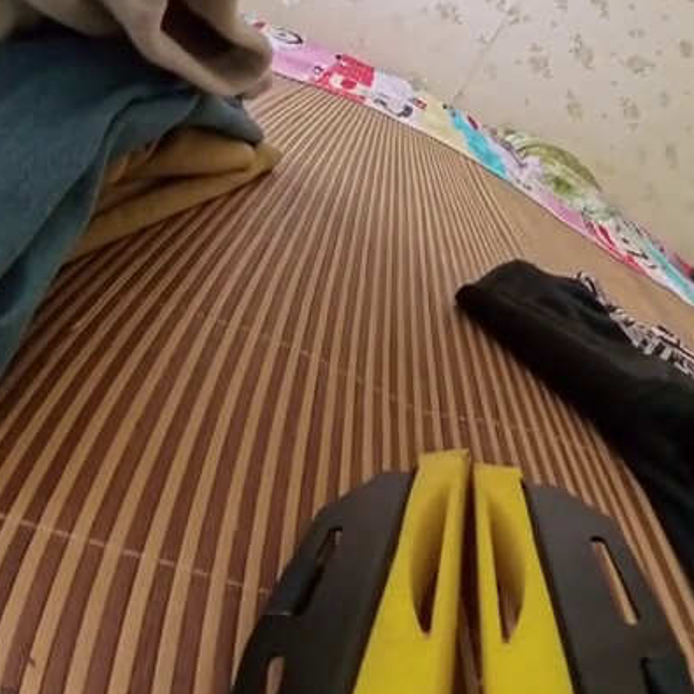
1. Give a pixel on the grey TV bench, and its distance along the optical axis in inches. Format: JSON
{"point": null, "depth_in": null}
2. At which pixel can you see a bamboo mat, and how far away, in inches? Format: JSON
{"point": [208, 410], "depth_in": 7}
